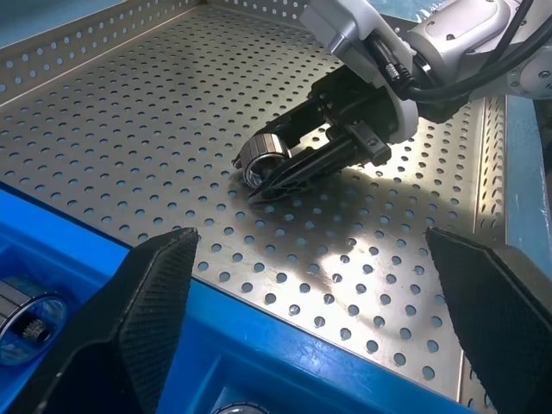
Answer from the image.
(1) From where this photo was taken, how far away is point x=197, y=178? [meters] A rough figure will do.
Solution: Approximately 0.25 m.
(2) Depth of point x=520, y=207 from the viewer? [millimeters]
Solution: Approximately 252 mm.
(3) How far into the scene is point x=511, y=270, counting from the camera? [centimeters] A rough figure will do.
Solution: Approximately 7 cm.
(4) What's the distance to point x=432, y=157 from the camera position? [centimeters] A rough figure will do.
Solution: Approximately 29 cm.
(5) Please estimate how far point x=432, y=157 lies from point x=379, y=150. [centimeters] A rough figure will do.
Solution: Approximately 12 cm.
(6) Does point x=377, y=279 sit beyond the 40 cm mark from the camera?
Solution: No.
